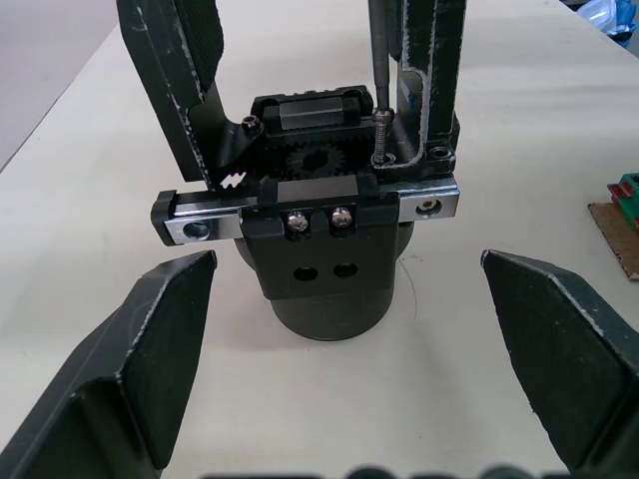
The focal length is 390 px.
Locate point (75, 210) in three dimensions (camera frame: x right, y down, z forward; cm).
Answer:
(-12.4, -1.3, 19.9)

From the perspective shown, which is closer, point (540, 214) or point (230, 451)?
point (230, 451)

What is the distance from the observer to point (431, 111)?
0.086m

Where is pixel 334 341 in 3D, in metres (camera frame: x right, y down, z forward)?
(0.006, 0.036, 0.136)

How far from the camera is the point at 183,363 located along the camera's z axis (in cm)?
8.0

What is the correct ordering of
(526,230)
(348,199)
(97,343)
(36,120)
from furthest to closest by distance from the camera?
(36,120)
(526,230)
(348,199)
(97,343)

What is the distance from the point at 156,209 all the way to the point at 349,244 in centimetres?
4.8

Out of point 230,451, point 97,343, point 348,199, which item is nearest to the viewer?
point 97,343

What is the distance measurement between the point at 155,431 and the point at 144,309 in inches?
0.81

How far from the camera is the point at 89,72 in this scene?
1.061ft

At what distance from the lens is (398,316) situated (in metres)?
0.139

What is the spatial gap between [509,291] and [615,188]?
4.22 inches

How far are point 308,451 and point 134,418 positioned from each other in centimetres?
6.7

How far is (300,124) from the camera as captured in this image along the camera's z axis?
0.115 m

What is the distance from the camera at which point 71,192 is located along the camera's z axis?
0.211m

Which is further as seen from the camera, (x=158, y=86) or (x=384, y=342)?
(x=384, y=342)

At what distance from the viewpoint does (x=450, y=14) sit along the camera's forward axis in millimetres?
68

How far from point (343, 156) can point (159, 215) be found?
0.052 m

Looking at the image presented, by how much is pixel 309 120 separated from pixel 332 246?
4.3 cm

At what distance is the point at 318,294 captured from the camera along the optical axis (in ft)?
0.347

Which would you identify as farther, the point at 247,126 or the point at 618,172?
the point at 618,172

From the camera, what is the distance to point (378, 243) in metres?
0.093

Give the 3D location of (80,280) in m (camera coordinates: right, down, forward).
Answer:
(-0.101, 0.019, 0.166)
